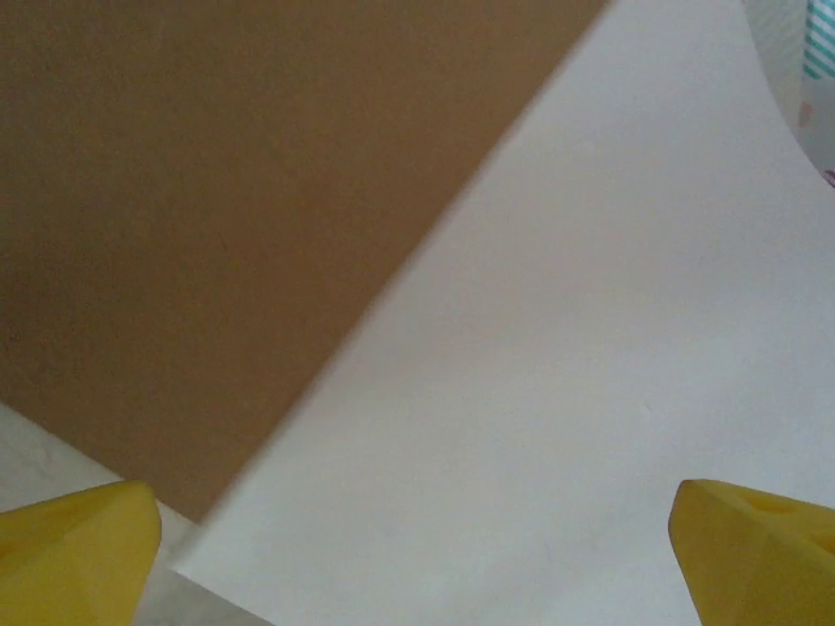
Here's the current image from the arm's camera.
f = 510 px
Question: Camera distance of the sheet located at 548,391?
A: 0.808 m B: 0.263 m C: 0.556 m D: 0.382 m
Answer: B: 0.263 m

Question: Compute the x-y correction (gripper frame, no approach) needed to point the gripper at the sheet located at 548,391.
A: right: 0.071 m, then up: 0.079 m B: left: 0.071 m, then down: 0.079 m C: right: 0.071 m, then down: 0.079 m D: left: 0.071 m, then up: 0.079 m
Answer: C: right: 0.071 m, then down: 0.079 m

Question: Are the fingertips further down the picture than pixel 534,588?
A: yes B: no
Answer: B: no

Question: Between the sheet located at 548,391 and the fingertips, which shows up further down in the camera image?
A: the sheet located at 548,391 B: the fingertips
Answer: B: the fingertips

